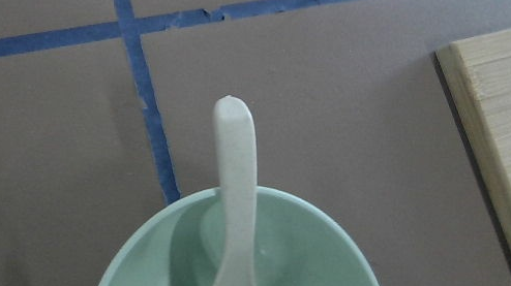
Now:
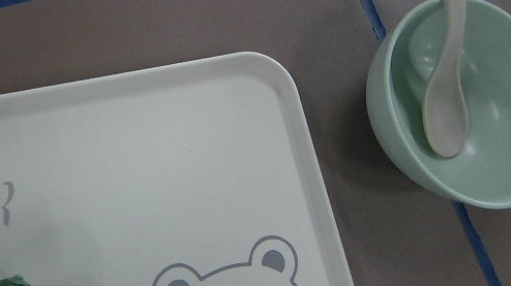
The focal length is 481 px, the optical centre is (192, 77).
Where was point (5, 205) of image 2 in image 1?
out of view
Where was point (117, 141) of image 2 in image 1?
out of view
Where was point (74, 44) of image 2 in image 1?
out of view
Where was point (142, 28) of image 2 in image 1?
out of view
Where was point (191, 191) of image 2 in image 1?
out of view
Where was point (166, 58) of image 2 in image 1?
out of view
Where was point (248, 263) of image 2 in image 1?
out of view
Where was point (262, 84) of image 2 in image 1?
out of view
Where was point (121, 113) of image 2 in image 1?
out of view
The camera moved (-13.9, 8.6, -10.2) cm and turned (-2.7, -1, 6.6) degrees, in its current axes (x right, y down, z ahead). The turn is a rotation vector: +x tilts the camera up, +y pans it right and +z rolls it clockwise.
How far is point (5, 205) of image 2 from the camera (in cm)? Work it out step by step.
In image 1: out of view, so can't triangulate
Depth by eye: about 26.6 cm
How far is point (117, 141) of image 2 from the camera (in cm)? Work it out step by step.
In image 1: out of view, so can't triangulate
Depth by eye: about 29.0 cm
